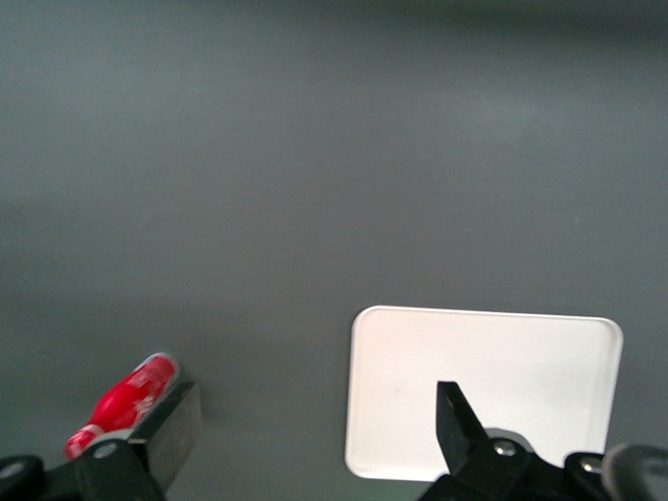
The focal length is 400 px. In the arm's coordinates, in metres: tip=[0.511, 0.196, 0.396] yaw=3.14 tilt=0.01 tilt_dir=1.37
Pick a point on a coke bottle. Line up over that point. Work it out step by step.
Coke bottle: at (125, 402)
Spot straight below the gripper: (333, 249)
Error right in the picture ≈ -0.245 m
Error up in the picture ≈ -0.161 m
Picture right, in the arm's axes = (cos(yaw), sin(yaw)) = (cos(3.14), sin(3.14)) = (-1.000, 0.002)
Picture up, in the arm's axes = (-sin(yaw), cos(yaw)) = (-0.002, -1.000)
Move = error right × picture right + error up × picture up = -0.245 × (-1.000, 0.002) + (-0.161) × (-0.002, -1.000) = (0.245, 0.161) m
New position = tip + move = (0.511, 0.196) + (0.245, 0.161) = (0.756, 0.357) m
Length of the move = √(0.245² + 0.161²) = 0.293 m
Lined up before the move (within 0.02 m)? 0.293 ≥ 0.02, so no
